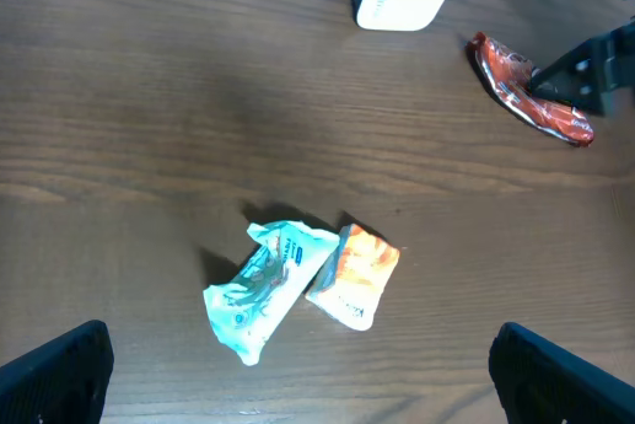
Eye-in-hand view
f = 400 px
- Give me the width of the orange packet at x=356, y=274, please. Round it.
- around 5 centimeters
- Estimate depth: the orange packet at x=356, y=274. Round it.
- around 32 centimeters
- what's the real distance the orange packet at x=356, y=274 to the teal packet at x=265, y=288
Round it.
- around 7 centimeters
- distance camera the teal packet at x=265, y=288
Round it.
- around 30 centimeters
